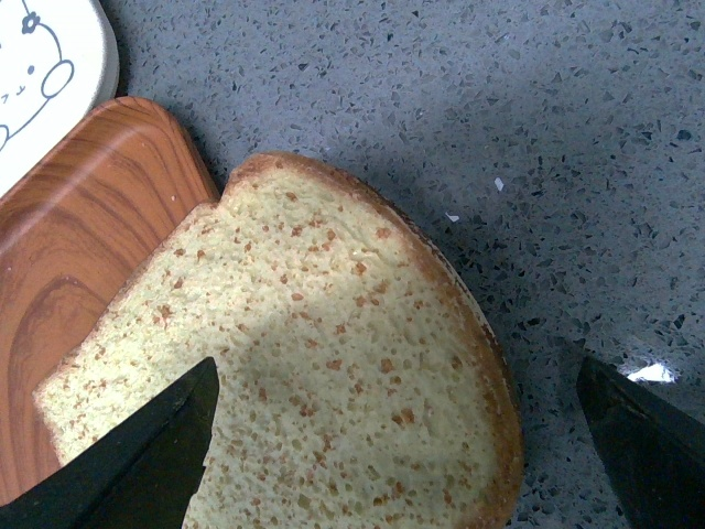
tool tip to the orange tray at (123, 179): 13 cm
